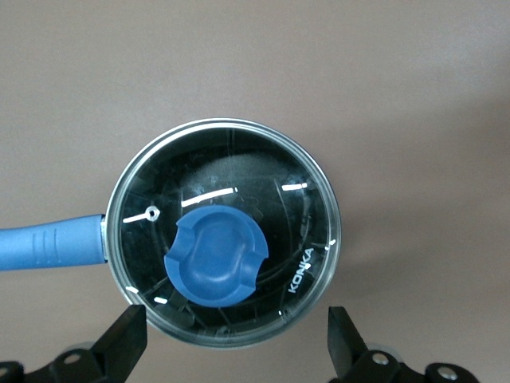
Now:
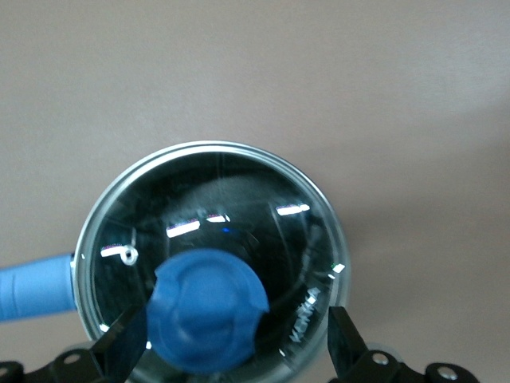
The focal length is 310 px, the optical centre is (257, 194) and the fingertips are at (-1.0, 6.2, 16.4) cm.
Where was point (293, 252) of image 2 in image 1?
[294, 225]
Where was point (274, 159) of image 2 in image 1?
[279, 136]
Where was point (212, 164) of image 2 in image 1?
[223, 141]
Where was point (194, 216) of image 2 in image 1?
[208, 187]
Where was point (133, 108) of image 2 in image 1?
[153, 91]
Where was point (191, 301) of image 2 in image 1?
[204, 247]
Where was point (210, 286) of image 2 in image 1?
[220, 236]
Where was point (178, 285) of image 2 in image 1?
[194, 234]
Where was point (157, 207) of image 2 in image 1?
[176, 174]
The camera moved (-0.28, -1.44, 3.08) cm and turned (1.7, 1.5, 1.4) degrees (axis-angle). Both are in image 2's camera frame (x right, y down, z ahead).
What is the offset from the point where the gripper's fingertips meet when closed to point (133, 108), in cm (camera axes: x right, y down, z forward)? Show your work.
Match in image 1: (153, 91)
Lens distortion: small
With the camera's turn undone = (153, 91) rotated by (-1.7, -1.5, -1.4) degrees = (143, 103)
Disparity in x = 143 − 133 = 10 px
Pixels from centre = 143 − 257 = -114 px
Depth = (focal length × move right − pixels from centre × move ahead) ÷ disparity = (310 × (-0.28) − (-114) × 3.08) ÷ 10 = (-86.8 − (-351.12)) ÷ 10 = 264.32 ÷ 10 = 26.4 cm
Right of the camera ≈ -10.7 cm
Down from the camera ≈ -7.4 cm
Offset = (right, down, depth) − fingertips = (-10.7, -7.4, 26.4) − (-1.0, 6.2, 16.4) = (-9.7, -13.6, 10.0) cm
Between the fingers? no
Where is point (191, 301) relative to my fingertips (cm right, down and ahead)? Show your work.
Match in image 1: (204, 247)
Lens distortion: small
With the camera's turn undone = (204, 247) rotated by (-1.7, -1.5, -1.4) degrees = (197, 258)
Disparity in y = 258 − 301 = -43 px
Pixels from centre = 258 − 194 = 64 px
Depth = (focal length × move down − pixels from centre × move ahead) ÷ disparity = (310 × (-1.44) − 64 × 3.08) ÷ (-43) = (-446.4 − 197.12) ÷ (-43) = -643.52 ÷ (-43) = 15.0 cm
Right of the camera = (x − centre x) × depth ÷ focal length = (191 − 257) × 15.0 ÷ 310 = -3.2 cm
Down from the camera = (y − centre y) × depth ÷ focal length = (301 − 194) × 15.0 ÷ 310 = 5.2 cm
Offset = (right, down, depth) − fingertips = (-3.2, 5.2, 15.0) − (-1.0, 6.2, 16.4) = (-2.2, -1.0, -1.4) cm
Between the fingers? maybe
